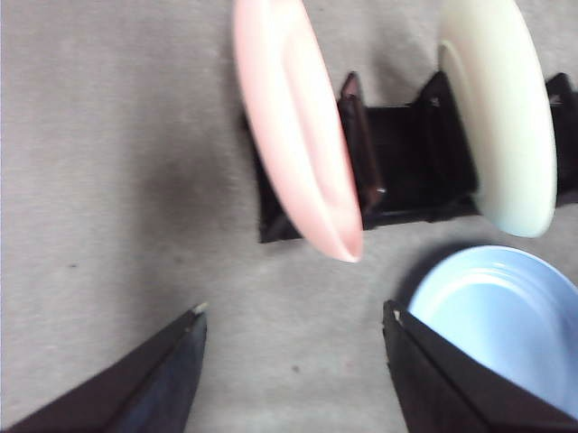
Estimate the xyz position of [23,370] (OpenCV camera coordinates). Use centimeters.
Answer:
(-18.2, 10.2, 27.3)

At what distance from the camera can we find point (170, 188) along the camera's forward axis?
336 millimetres

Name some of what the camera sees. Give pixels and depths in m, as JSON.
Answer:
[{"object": "rack", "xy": [406, 162], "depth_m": 0.391}, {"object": "pink plate", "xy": [293, 126], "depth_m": 0.175}]

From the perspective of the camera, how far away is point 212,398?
0.297m

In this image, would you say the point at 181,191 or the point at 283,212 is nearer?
the point at 283,212

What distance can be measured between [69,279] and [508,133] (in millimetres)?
309

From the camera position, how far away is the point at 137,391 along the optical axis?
0.080 metres

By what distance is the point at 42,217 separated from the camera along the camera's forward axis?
1.003 ft

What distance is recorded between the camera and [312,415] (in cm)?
31.1

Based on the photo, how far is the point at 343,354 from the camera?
0.330m

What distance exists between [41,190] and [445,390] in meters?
0.324

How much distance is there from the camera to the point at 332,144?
0.876 feet

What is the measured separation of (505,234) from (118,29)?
0.410 meters

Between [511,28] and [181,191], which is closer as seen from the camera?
[511,28]

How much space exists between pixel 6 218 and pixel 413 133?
0.350 m

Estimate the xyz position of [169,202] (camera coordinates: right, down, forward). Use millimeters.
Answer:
(-102, -12, 332)

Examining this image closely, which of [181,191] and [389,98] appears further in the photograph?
[389,98]

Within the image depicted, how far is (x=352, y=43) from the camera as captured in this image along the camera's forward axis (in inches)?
16.98
